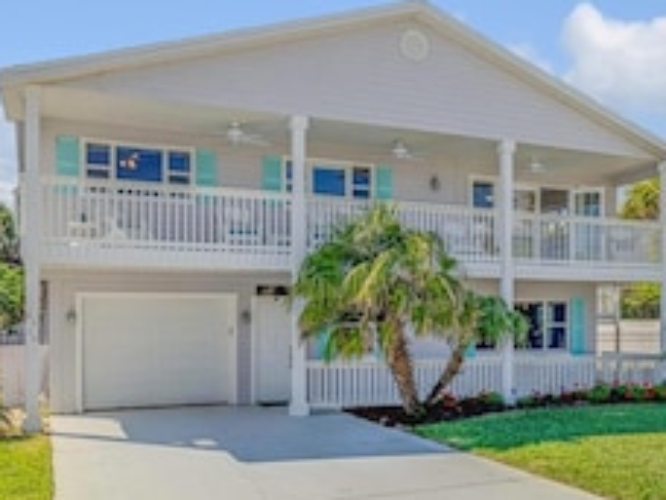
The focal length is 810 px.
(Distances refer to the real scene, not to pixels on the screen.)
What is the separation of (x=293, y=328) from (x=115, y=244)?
3.46 meters

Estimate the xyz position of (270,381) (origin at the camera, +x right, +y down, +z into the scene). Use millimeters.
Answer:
(-1178, 2742, 16827)

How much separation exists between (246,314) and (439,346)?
162 inches

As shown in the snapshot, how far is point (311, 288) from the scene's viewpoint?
1320 cm

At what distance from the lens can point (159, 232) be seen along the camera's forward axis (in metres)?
14.4

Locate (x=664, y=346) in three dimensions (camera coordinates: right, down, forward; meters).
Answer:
(7.35, 2.12, 16.87)

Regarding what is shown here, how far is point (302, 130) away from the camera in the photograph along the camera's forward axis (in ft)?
48.1

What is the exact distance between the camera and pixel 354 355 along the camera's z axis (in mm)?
13339

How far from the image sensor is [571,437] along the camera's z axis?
37.0ft

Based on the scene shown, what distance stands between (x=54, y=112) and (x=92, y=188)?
6.89 ft

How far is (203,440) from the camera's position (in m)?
12.0

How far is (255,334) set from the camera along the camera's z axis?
1691cm

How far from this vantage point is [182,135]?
16.8 m

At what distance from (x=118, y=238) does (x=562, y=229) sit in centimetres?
894

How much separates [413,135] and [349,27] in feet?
7.95

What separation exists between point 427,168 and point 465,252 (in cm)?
292

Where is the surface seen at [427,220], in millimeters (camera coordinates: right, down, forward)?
(1934, -528, 15819)

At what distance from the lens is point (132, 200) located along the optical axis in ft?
46.9
